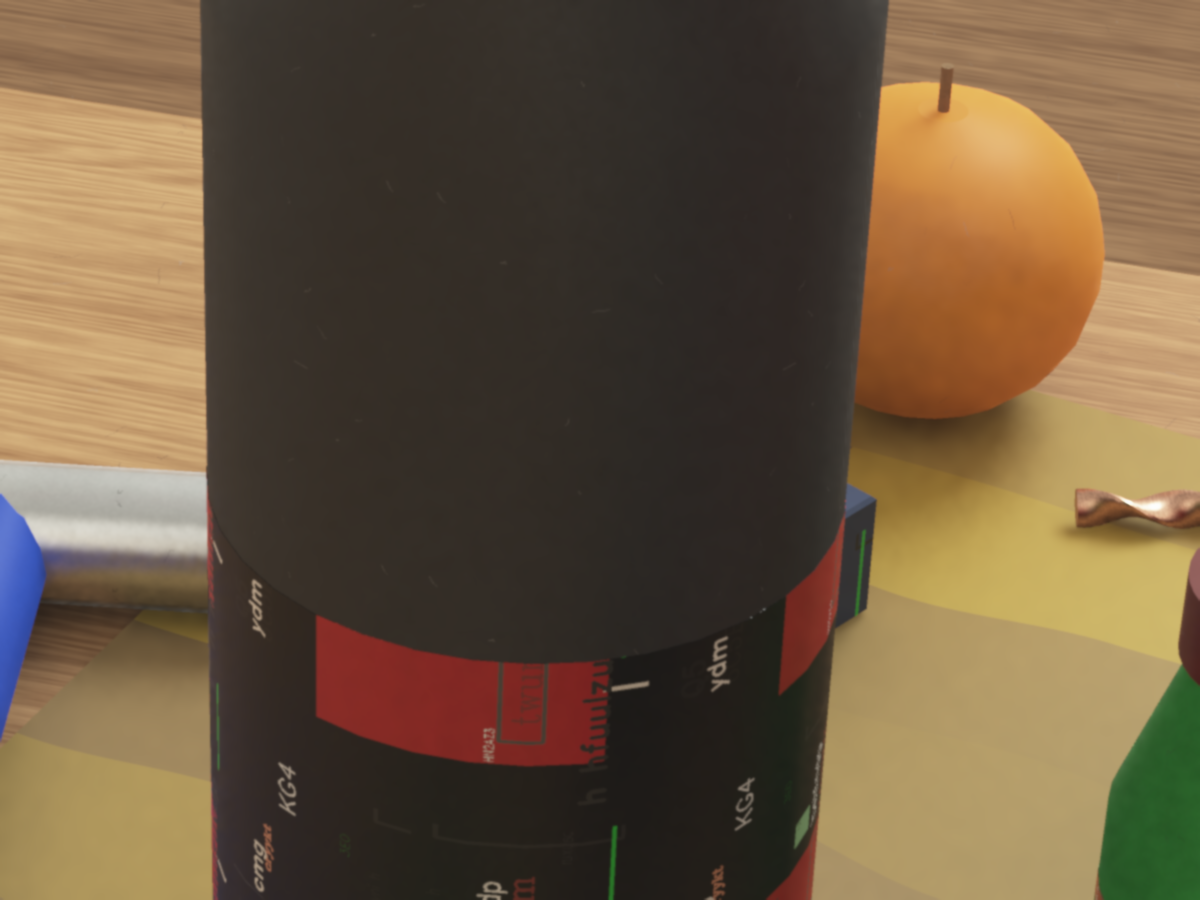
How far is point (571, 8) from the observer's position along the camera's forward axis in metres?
0.499

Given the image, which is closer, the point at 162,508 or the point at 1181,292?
the point at 162,508

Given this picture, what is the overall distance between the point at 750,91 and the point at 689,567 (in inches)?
2.67

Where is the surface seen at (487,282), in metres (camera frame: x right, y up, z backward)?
(-0.014, 0.020, -0.512)

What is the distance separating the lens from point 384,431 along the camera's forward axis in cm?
52.8

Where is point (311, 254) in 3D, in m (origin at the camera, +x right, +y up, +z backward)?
(-0.036, 0.024, -0.520)

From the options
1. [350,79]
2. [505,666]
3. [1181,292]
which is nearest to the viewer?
[350,79]

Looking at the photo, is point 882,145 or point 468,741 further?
point 882,145

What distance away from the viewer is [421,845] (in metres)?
0.562

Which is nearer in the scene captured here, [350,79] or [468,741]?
[350,79]

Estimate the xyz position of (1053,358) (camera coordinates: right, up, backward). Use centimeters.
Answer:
(9.3, 1.9, -86.0)

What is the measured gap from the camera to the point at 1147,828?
607mm

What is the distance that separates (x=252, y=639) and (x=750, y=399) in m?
0.080

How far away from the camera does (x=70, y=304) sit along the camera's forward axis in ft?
2.971

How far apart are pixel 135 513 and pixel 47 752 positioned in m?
0.051

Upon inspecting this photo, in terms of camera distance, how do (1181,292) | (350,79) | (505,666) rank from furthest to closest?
1. (1181,292)
2. (505,666)
3. (350,79)

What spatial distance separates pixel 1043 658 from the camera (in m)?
0.811

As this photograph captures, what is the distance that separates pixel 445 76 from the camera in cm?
50.1

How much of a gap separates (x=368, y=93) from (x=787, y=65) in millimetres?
51

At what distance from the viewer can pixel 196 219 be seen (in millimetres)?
937

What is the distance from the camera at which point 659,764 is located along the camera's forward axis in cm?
55.7

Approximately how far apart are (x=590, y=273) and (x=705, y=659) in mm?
65
